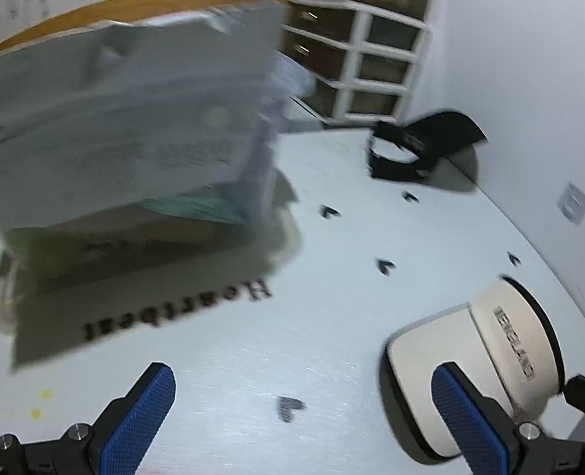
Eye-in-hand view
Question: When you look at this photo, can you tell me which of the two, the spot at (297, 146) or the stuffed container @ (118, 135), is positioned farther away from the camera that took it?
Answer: Looks like the spot at (297, 146).

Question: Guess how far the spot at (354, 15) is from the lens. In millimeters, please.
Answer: I'd say 485 mm.

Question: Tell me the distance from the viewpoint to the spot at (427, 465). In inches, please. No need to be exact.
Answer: Close to 8 in.

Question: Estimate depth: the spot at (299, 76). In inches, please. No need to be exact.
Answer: About 10 in.

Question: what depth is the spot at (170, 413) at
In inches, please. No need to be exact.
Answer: 9 in, roughly.

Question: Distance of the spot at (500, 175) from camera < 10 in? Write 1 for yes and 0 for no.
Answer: 0

